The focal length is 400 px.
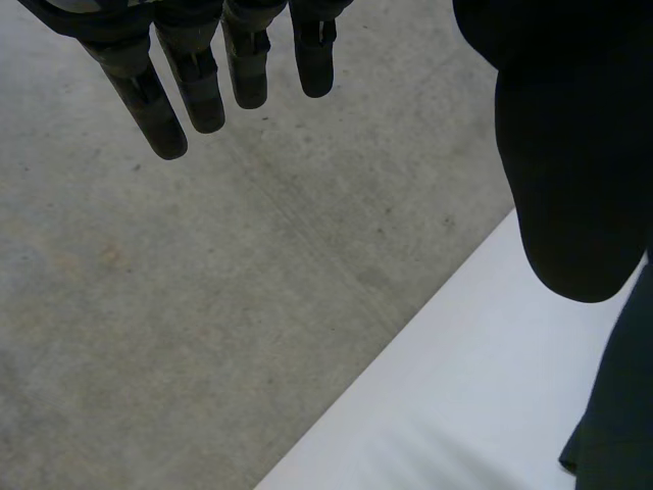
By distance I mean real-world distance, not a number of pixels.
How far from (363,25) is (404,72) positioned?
115 mm

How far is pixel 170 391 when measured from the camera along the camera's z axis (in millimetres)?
601

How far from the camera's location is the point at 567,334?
1.252ft

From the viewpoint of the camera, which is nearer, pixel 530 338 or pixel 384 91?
pixel 530 338

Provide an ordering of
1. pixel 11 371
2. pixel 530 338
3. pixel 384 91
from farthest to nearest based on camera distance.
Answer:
pixel 384 91, pixel 11 371, pixel 530 338

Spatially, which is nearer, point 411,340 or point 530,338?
point 530,338

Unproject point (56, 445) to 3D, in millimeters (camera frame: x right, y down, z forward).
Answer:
(-382, 278, 560)

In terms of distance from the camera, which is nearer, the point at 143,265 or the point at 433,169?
the point at 143,265

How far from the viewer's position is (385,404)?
52.4cm

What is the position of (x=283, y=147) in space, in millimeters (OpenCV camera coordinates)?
(-75, -171, 677)

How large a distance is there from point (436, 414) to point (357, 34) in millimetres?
648

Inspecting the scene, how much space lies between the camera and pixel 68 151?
0.60m

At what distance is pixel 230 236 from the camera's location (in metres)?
0.64

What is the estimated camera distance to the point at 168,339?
1.991ft

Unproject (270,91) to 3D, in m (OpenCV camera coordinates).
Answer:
(-0.096, -0.267, 0.680)

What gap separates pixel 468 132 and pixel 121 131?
2.005 feet

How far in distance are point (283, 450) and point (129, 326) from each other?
0.31m

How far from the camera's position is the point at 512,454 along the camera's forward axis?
31.8 centimetres

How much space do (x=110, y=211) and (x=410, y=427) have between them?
517 millimetres

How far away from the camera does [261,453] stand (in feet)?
2.05

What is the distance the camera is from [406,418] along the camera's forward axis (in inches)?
18.29

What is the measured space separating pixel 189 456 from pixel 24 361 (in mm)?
270

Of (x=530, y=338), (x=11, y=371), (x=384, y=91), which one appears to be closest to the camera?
(x=530, y=338)
